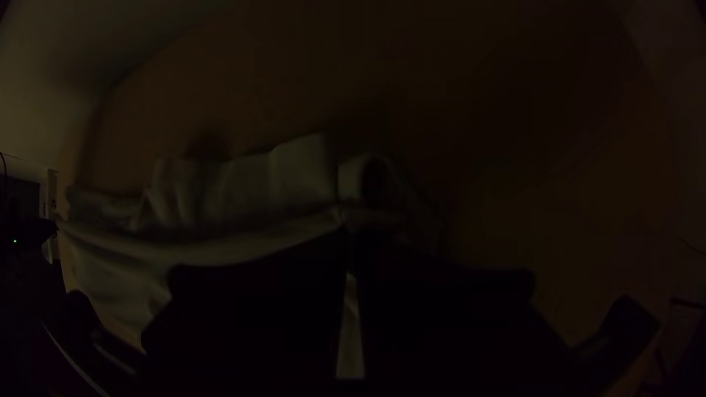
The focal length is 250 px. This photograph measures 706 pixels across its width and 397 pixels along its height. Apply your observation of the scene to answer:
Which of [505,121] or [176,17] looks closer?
[505,121]

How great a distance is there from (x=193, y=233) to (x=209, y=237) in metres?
0.02

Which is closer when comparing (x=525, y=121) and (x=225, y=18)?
(x=525, y=121)

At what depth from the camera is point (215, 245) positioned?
0.14 metres

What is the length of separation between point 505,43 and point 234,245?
0.23 meters

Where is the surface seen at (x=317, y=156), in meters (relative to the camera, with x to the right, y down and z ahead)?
(-0.017, -0.005, 0.128)

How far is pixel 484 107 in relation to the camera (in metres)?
0.14

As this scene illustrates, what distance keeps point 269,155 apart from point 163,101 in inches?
6.96

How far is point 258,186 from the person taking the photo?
13.6 centimetres

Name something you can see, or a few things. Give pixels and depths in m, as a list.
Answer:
- shirt (242, 188): 0.138 m

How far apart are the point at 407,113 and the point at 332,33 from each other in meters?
0.09

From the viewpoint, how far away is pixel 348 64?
0.16 meters

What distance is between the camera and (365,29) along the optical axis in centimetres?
16.5

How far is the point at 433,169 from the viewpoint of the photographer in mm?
140

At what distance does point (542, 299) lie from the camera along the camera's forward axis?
0.361 feet

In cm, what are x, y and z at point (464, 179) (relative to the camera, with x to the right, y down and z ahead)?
(6.5, 0.6, 13.5)

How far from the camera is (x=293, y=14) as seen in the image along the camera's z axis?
18.3 cm
